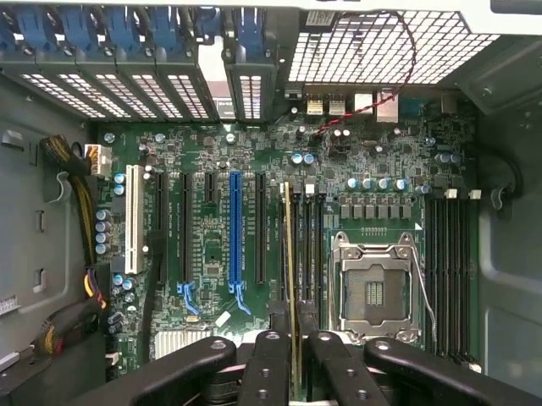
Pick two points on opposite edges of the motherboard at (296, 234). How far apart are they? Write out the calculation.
True size ≈ 32.0 cm
Edges: (96, 246), (475, 225)
Size in pixels = √((475 − 96)² + (246 − 225)²) = 380 px
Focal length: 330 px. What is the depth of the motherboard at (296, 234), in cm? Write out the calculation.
Depth = focal length × true size ÷ size in pixels = 330 × 32.0 ÷ 380 = 27.8 cm
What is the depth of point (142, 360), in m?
0.272
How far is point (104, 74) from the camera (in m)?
0.183
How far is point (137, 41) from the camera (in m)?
0.164
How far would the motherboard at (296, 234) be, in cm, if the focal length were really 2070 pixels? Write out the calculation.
Depth = focal length × true size ÷ size in pixels = 2070 × 32.0 ÷ 380 = 174.3 cm
